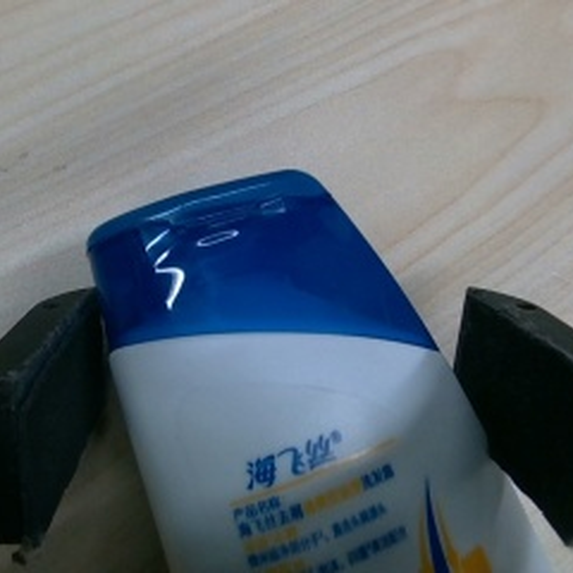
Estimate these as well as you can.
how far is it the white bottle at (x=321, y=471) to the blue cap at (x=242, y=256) 3.3 centimetres.
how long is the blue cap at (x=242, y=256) 4.7 centimetres.
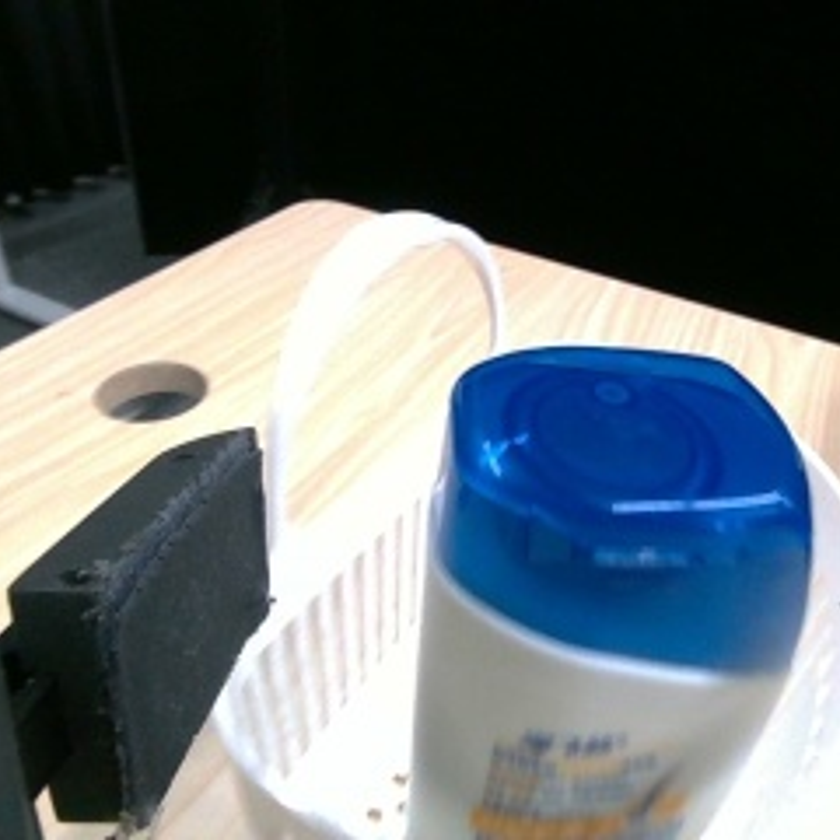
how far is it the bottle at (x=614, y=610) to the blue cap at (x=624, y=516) 1.2 centimetres.
